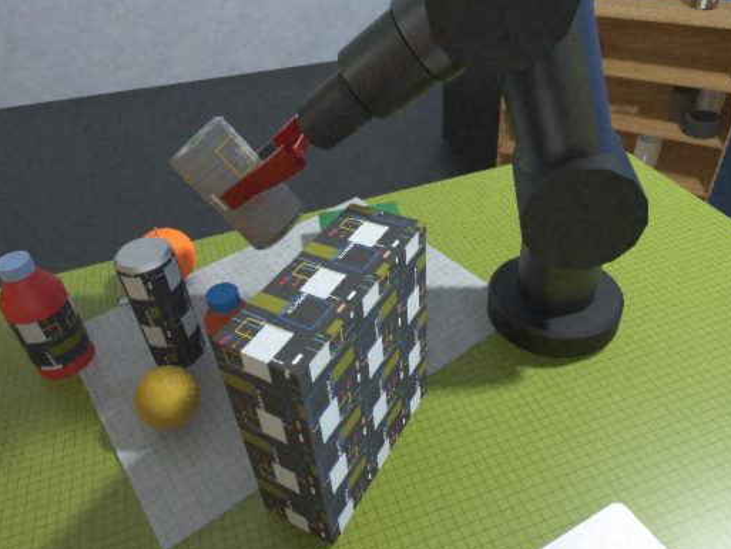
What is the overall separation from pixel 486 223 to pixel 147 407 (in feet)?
1.528

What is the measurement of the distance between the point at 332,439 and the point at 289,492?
69mm

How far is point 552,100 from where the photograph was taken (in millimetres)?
433

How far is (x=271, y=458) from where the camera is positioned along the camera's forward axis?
0.405 m

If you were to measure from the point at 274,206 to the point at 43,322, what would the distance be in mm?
244

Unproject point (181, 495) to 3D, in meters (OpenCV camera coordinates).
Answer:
(-0.152, 0.182, 0.484)

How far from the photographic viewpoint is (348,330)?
36.2 centimetres

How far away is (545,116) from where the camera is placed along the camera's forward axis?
444 millimetres

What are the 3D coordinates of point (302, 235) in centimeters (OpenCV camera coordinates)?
(-8.2, -5.0, 75.8)

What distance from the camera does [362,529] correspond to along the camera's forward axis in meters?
0.455

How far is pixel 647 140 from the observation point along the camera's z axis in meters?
1.887

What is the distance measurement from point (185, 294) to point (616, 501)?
411 millimetres

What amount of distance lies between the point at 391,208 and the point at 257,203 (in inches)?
9.20

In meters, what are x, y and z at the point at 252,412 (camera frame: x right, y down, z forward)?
(-0.073, 0.089, 0.377)

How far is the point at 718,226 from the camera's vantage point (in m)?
0.720

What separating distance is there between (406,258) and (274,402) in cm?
13.7

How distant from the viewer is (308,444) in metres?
0.363

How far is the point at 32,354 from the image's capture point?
57.1 centimetres
